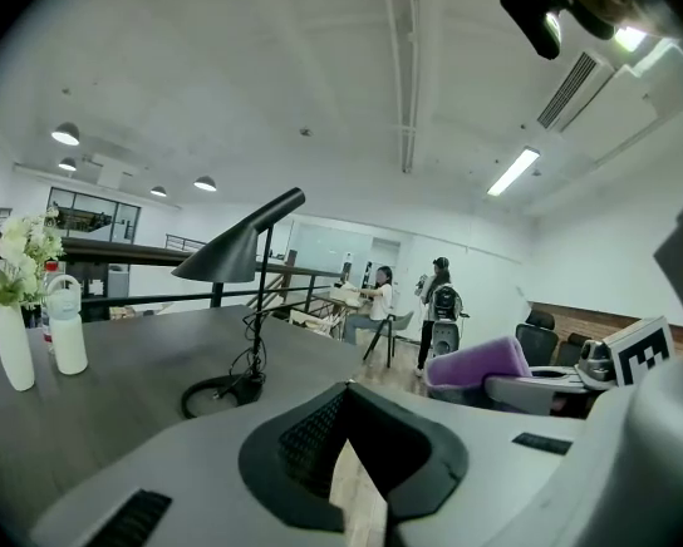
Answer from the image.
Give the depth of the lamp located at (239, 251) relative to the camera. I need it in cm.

31.3 cm

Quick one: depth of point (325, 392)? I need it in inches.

3.5 in

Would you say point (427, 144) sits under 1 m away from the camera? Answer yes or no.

no

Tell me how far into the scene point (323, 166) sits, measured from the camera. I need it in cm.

384.0 cm

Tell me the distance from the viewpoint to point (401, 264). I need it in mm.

3969 mm

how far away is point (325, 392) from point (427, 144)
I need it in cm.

354.7 cm

